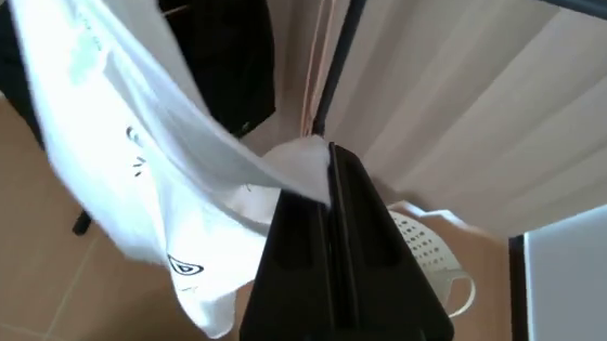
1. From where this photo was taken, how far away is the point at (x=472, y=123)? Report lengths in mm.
936 mm
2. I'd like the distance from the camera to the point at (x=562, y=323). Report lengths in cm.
113.8 cm
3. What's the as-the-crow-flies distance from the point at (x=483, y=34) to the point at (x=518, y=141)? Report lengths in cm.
38.5 cm
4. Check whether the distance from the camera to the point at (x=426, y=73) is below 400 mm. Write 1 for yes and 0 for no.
0
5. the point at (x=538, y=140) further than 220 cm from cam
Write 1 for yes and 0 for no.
0
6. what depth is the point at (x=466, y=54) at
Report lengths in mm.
753 mm
